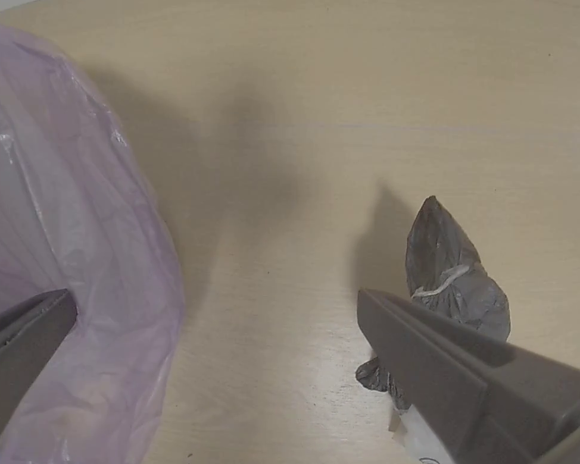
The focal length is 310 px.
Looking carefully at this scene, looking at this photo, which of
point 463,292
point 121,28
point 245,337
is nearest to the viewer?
point 463,292

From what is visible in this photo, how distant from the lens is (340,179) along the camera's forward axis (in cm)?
28.5

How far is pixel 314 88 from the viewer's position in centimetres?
29.5

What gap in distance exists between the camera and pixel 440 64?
295 mm

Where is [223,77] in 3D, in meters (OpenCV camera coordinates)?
(-0.068, -0.165, 0.298)

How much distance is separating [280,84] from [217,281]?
0.204 m

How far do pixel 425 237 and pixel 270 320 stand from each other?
14.3cm

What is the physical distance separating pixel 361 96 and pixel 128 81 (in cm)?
26.7

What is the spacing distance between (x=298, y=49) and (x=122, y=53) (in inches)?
8.90

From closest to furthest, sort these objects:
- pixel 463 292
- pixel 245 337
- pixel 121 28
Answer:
1. pixel 463 292
2. pixel 245 337
3. pixel 121 28

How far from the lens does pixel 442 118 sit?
0.289 meters

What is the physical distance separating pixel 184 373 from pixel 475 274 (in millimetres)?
239

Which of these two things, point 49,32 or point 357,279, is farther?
point 49,32

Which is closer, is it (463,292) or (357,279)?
(463,292)

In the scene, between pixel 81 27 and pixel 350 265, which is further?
pixel 81 27

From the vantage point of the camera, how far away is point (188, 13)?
0.309 meters

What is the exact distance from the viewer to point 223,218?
284mm

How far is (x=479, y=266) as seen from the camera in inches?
7.65

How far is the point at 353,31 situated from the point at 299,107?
11.7cm

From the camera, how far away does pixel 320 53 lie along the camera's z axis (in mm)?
299

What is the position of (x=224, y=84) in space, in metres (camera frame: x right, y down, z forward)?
(-0.065, -0.155, 0.297)

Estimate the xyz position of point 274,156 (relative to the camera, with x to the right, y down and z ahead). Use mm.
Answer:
(-13, -70, 289)

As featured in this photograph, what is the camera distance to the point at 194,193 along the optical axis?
0.940ft
